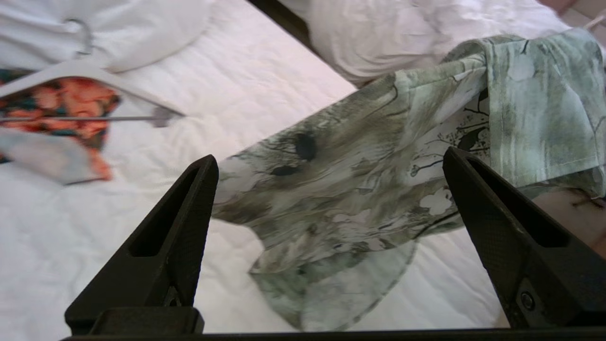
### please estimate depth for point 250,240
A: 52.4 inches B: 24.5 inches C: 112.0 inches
B

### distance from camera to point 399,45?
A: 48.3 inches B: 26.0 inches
A

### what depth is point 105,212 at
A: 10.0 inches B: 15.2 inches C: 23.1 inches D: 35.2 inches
C

